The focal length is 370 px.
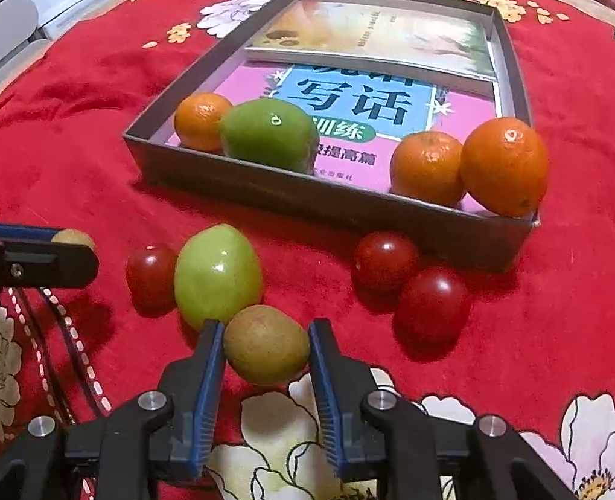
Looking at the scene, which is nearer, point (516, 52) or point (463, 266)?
point (463, 266)

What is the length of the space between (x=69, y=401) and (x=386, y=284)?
160 mm

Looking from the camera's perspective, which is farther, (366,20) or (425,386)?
(366,20)

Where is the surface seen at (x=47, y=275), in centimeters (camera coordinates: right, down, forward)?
(-9.9, 1.1, 11.7)

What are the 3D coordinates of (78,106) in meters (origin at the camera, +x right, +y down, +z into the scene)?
(-0.228, -0.144, 0.300)

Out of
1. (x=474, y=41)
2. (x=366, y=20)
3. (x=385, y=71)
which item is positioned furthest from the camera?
(x=366, y=20)

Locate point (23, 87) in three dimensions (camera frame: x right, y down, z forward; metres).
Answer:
(-0.358, -0.208, 0.336)

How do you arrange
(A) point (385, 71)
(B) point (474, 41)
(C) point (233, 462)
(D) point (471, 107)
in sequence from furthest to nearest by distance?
(B) point (474, 41), (A) point (385, 71), (D) point (471, 107), (C) point (233, 462)

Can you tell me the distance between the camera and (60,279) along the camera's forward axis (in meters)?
0.124

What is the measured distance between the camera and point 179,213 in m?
0.197

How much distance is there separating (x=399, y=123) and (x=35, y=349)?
0.839ft

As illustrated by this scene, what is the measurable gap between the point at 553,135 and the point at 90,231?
307 millimetres

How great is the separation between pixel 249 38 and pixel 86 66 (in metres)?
0.199

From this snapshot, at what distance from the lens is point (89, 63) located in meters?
0.327

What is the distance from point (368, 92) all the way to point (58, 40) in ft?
1.559

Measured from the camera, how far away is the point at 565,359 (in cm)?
12.8

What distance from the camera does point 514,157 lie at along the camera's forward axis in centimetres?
12.6

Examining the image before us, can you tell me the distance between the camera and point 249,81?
266 millimetres

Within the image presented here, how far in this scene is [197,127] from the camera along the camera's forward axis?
200 mm

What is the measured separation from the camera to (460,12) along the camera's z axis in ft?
0.998

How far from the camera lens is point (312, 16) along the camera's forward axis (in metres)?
0.317

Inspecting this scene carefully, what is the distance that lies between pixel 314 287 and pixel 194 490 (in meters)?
0.104

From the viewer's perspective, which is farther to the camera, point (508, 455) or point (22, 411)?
point (22, 411)
